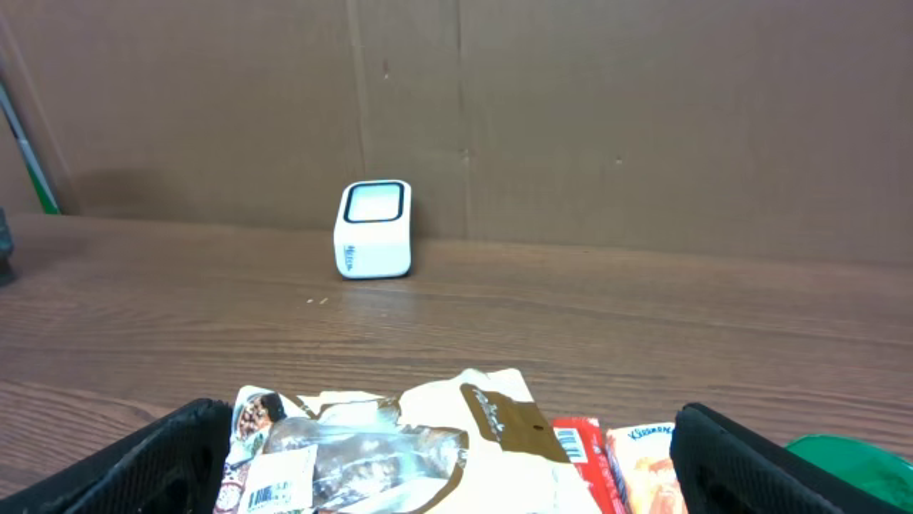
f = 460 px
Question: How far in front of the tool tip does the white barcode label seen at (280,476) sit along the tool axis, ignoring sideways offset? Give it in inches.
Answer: 4

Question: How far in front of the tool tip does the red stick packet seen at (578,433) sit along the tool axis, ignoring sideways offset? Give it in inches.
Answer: 7

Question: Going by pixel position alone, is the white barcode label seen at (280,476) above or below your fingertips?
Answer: below

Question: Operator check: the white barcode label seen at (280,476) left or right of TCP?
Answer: left

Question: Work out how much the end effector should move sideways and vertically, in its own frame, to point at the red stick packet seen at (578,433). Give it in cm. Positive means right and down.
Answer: 9, 17

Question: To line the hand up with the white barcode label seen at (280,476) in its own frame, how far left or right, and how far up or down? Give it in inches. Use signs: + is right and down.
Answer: -4, 6

